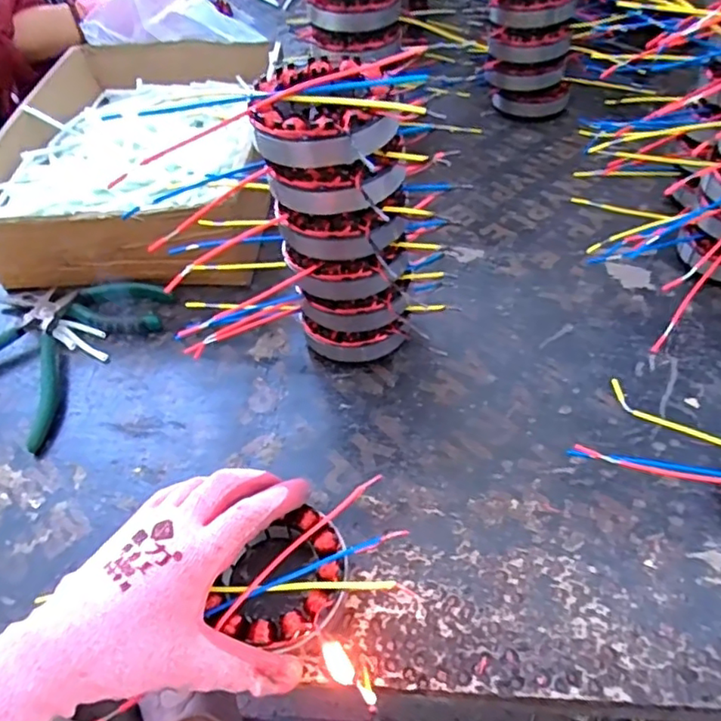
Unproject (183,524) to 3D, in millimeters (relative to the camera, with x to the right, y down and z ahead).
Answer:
(-93, 86, 313)

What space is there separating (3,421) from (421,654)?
348 mm

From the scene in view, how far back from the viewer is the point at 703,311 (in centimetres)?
48.1

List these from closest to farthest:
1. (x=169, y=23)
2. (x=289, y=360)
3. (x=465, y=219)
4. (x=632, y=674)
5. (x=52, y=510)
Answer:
(x=632, y=674) < (x=52, y=510) < (x=289, y=360) < (x=465, y=219) < (x=169, y=23)

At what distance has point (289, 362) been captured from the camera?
1.565ft

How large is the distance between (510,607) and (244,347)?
279 millimetres

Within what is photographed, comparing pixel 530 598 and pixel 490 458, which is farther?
pixel 490 458

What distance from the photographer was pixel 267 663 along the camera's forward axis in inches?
12.01

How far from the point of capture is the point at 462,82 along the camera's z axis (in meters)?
0.673

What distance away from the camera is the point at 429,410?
0.435 m

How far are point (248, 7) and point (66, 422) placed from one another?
0.791m

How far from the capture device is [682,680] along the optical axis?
0.311 meters

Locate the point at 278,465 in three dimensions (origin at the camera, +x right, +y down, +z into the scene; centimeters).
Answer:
(-5.7, 7.3, 41.4)

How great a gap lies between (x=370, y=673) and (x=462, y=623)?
0.189ft

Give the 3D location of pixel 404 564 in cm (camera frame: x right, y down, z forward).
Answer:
(2.7, 12.4, 36.3)

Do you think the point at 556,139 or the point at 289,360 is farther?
the point at 556,139

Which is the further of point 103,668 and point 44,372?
point 44,372

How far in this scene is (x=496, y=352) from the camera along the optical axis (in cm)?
46.7

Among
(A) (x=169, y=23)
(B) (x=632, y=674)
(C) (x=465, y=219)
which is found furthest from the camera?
(A) (x=169, y=23)

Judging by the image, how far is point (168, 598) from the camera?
0.288m

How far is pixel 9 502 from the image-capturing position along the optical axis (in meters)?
0.410

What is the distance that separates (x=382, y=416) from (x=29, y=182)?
1.242 feet

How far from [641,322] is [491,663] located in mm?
288
